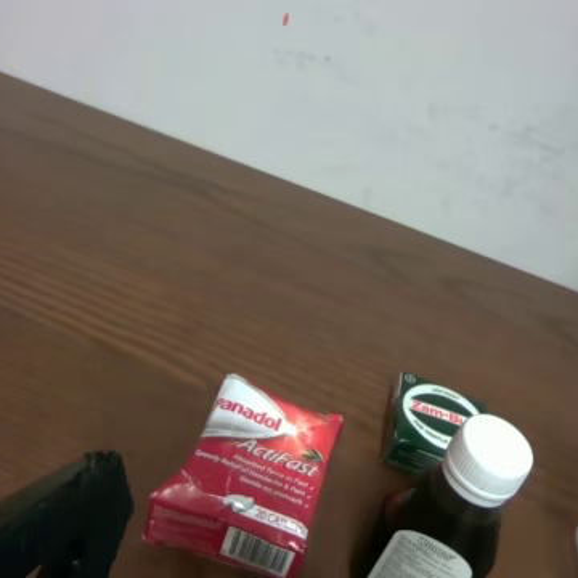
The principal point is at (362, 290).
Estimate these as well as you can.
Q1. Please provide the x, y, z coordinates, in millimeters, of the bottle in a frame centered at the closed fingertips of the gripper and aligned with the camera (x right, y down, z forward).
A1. (31, 56, 109)

